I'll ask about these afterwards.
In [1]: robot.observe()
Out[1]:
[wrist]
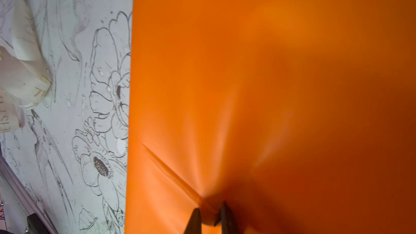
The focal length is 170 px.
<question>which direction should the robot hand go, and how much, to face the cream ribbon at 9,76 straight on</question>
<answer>18.2 centimeters left, 4.9 centimeters up</answer>
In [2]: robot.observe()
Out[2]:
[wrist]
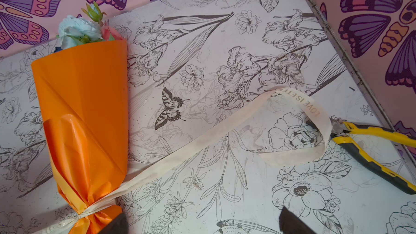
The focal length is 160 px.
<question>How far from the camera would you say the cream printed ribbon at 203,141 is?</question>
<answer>30.5 centimeters</answer>
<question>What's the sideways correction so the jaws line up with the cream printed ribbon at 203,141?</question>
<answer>0.1 centimeters right</answer>
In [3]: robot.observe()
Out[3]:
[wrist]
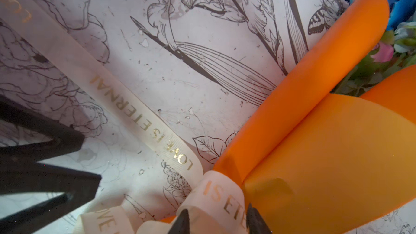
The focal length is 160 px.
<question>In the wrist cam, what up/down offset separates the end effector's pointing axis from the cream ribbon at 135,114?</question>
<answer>3.4 centimeters up</answer>
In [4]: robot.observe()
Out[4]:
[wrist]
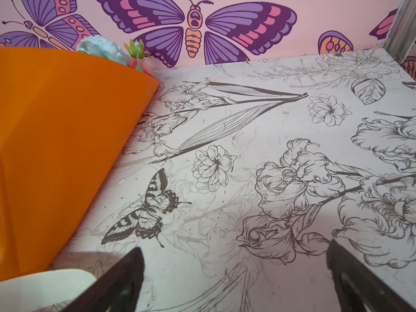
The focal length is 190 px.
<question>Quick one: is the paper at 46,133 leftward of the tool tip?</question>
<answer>yes</answer>
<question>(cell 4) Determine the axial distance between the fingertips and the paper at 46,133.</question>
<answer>11.2 centimeters</answer>
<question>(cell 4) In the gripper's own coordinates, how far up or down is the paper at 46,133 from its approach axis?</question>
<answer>1.9 centimeters up</answer>
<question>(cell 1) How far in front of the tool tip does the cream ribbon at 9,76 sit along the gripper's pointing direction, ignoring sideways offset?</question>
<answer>9.8 centimeters</answer>
